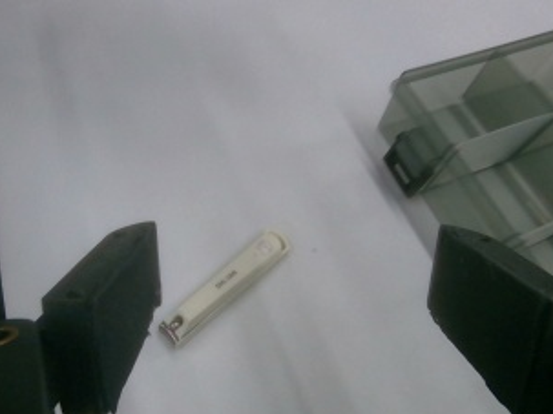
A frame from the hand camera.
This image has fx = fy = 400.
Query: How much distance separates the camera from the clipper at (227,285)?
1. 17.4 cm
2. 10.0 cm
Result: 1. 17.4 cm
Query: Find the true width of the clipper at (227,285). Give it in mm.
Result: 14 mm
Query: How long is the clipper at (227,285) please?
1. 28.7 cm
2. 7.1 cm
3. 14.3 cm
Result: 2. 7.1 cm
